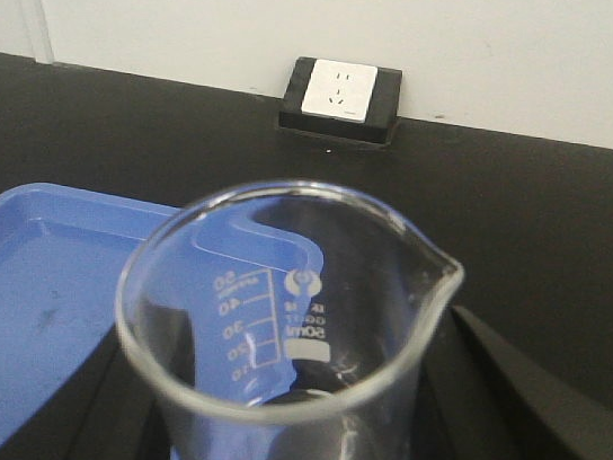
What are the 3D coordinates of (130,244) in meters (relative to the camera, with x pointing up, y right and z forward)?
(-0.013, -0.168, 0.530)

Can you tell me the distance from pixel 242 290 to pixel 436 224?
0.481m

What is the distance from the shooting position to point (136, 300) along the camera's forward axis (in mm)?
98

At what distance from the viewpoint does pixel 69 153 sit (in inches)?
26.04

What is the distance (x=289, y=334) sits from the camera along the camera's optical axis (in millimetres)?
128

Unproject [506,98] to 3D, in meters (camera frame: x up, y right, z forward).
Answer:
(0.171, 0.260, 0.727)

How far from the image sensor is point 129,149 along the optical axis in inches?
26.64

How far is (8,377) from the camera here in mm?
408

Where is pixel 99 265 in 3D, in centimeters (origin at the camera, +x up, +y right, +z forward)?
(-3.2, -18.8, 50.6)

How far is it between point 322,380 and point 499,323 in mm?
385

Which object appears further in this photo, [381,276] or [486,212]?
[486,212]

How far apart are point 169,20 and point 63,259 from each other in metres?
0.442

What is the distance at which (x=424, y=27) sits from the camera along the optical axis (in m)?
0.705

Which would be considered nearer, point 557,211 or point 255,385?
point 255,385

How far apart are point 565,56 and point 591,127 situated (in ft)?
0.332

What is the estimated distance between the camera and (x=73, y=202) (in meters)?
0.538

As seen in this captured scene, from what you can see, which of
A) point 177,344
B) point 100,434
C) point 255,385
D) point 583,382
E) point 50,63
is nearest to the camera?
point 100,434

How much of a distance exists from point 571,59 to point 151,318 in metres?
0.711

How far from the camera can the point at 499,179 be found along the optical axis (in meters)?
0.654

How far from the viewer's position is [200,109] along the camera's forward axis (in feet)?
2.532

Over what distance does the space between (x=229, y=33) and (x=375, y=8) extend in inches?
8.39

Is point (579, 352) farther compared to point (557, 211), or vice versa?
point (557, 211)

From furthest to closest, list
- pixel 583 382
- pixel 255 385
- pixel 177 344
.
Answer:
1. pixel 583 382
2. pixel 255 385
3. pixel 177 344
